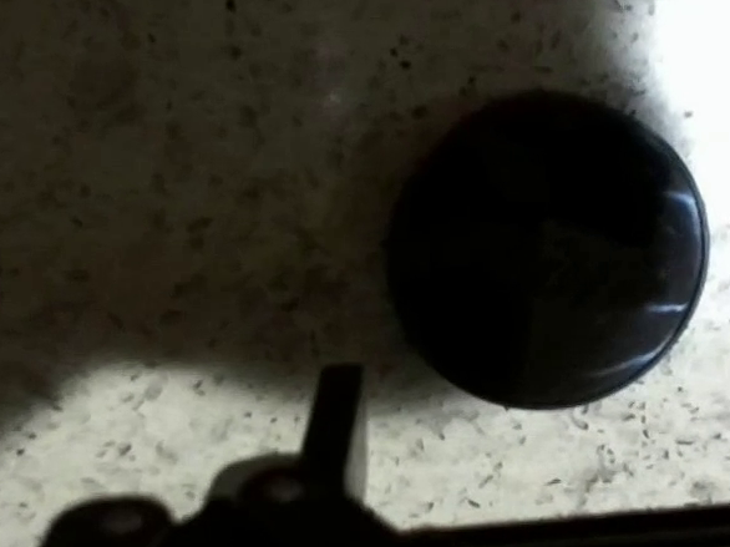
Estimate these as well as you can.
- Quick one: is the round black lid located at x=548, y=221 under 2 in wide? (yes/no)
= No
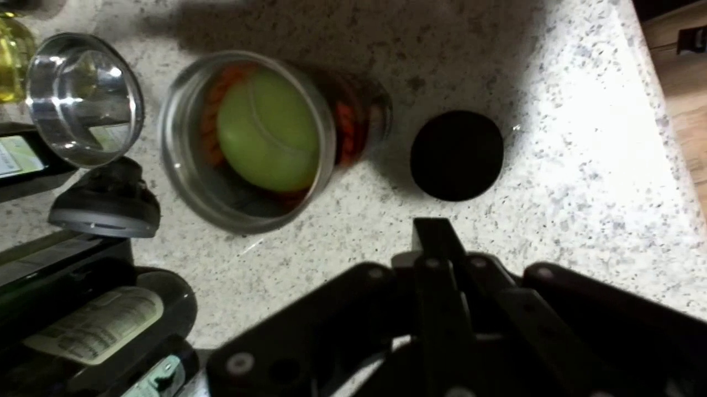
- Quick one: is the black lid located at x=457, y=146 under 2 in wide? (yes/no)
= No
